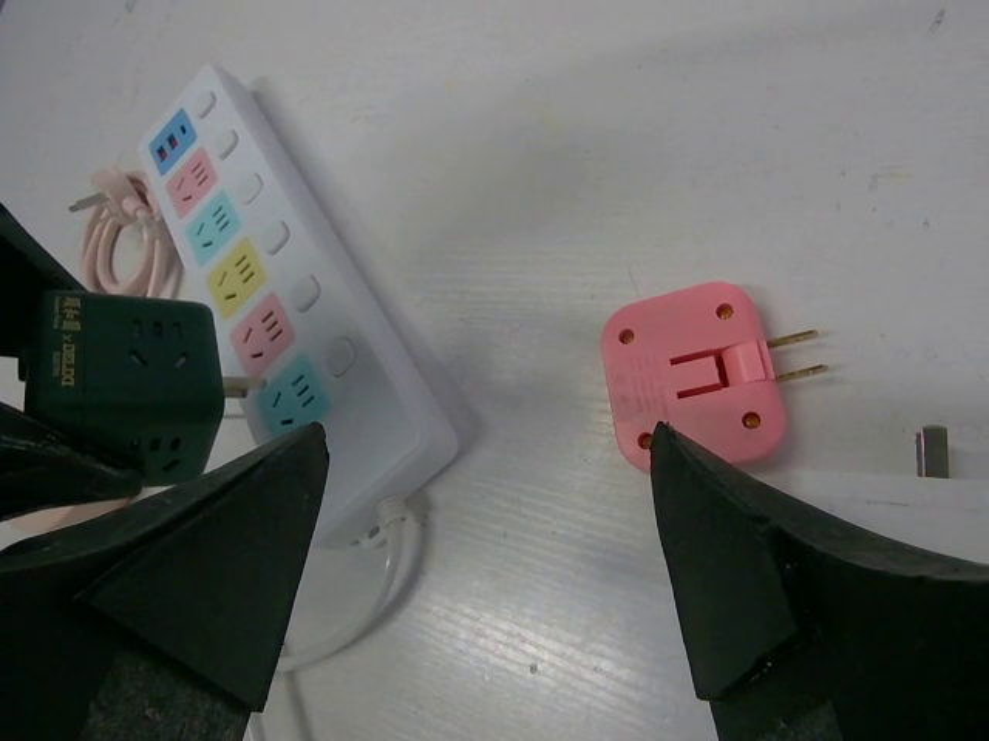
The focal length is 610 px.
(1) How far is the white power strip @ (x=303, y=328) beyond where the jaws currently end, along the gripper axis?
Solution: Close to 11.2cm.
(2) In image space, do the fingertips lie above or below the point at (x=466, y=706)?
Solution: In the picture, the fingertips are above the point at (x=466, y=706).
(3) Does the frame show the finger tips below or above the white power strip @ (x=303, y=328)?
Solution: The finger tips appear below the white power strip @ (x=303, y=328) in the frame.
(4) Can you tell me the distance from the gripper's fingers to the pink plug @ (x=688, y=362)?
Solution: Close to 9.7cm.
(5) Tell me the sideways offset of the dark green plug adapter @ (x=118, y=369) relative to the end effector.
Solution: 12.5cm left, roughly.
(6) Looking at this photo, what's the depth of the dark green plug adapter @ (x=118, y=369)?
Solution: Somewhere near 20.1cm.
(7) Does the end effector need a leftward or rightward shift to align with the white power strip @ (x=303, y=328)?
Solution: Left, I think.
